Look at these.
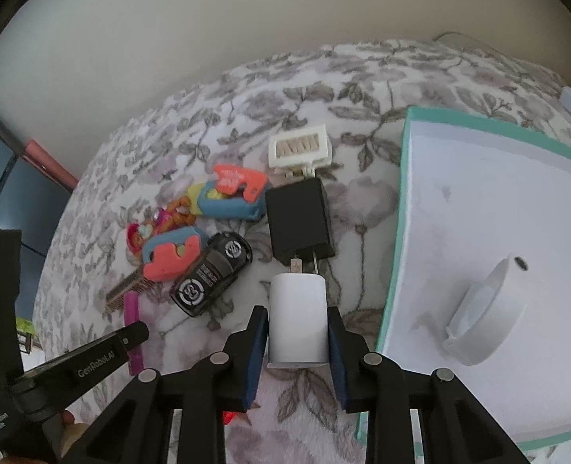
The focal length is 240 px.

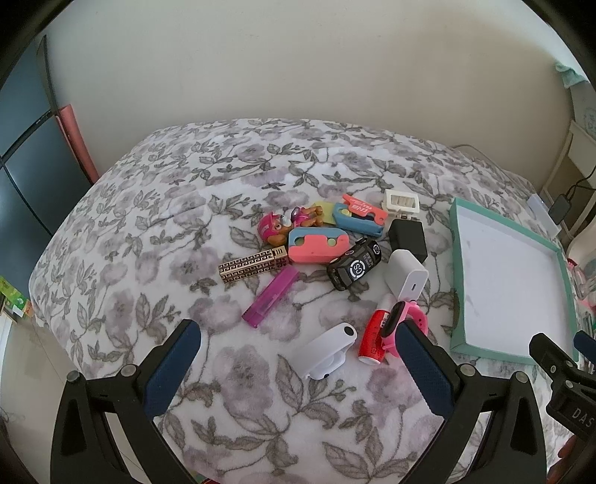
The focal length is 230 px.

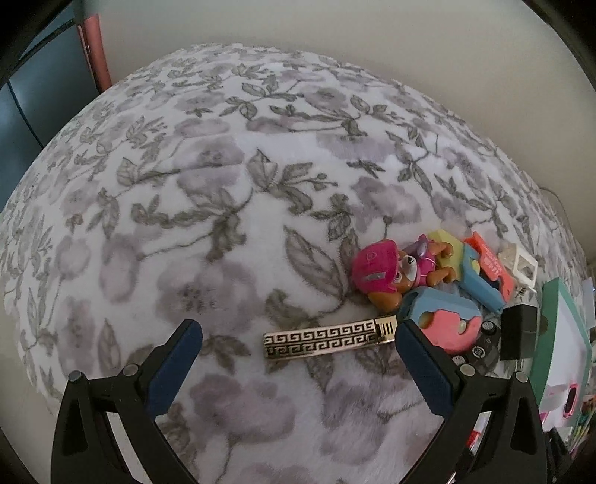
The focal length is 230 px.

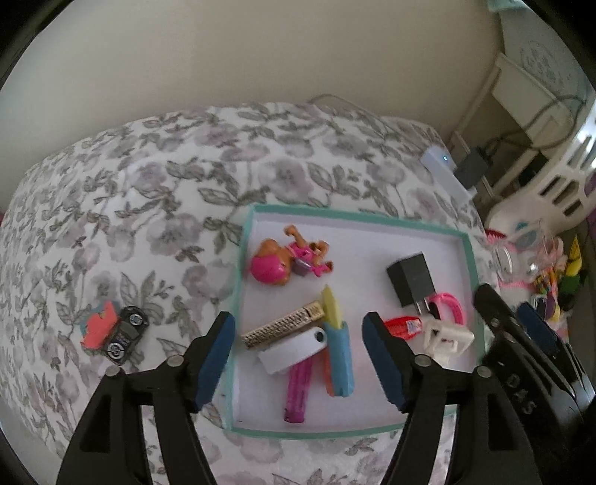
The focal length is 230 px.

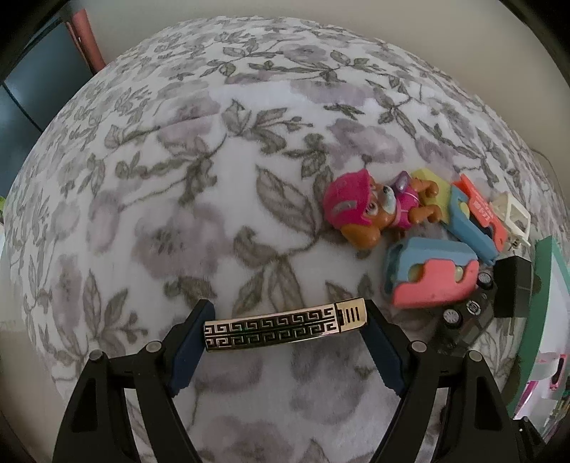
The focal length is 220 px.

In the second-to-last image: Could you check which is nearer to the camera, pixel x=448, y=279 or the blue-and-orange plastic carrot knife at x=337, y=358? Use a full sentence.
Of pixel x=448, y=279 and the blue-and-orange plastic carrot knife at x=337, y=358, the lower depth value goes to the blue-and-orange plastic carrot knife at x=337, y=358.
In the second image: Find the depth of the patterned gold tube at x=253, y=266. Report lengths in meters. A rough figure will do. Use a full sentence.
Looking through the camera, the patterned gold tube at x=253, y=266 is about 0.25 meters away.
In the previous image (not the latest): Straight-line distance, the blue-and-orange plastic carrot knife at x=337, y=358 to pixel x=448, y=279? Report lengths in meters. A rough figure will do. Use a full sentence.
Between the blue-and-orange plastic carrot knife at x=337, y=358 and pixel x=448, y=279, the distance is 0.19 meters.
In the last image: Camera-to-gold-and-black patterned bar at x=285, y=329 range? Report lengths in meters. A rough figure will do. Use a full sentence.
The camera depth at the gold-and-black patterned bar at x=285, y=329 is 0.09 meters.
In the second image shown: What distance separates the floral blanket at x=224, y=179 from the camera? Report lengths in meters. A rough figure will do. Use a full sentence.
The camera sees the floral blanket at x=224, y=179 at a depth of 0.39 meters.
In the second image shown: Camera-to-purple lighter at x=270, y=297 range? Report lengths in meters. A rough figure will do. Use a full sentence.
From where the picture was taken, the purple lighter at x=270, y=297 is about 0.24 meters away.
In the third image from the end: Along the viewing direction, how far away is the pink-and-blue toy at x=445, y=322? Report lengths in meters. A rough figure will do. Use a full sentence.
The camera depth at the pink-and-blue toy at x=445, y=322 is 0.12 meters.
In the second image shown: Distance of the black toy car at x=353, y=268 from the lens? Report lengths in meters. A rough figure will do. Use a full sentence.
The range from the camera to the black toy car at x=353, y=268 is 0.23 meters.
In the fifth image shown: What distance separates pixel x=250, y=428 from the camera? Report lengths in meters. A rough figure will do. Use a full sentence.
Measured from the camera, pixel x=250, y=428 is 0.10 meters away.
